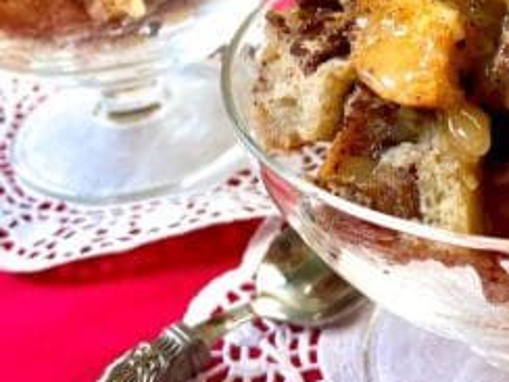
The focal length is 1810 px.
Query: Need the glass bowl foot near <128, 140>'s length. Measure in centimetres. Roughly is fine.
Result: 7 cm
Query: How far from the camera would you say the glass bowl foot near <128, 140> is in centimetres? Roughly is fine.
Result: 56 cm
